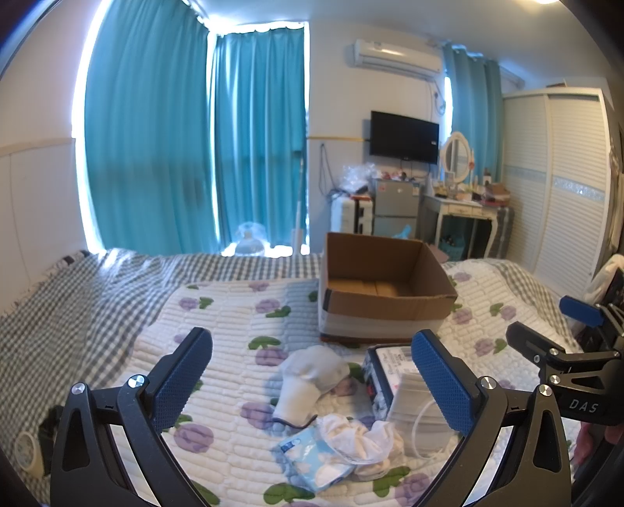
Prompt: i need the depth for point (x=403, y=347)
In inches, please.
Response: 12.3 inches.

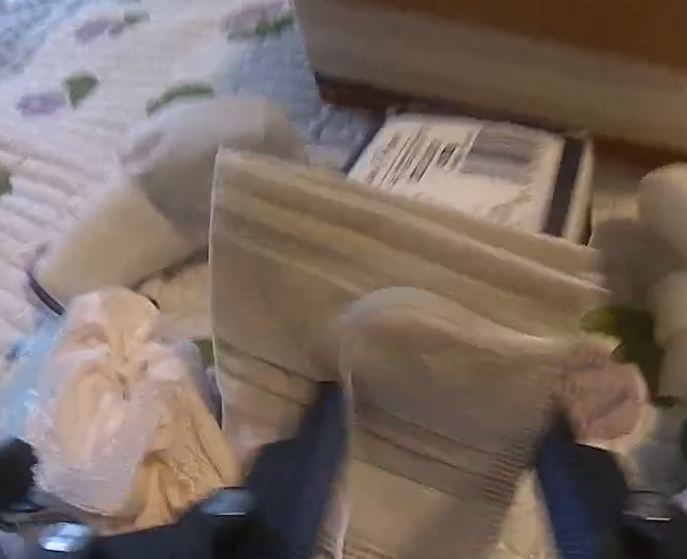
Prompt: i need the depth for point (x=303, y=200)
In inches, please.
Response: 4.1 inches.

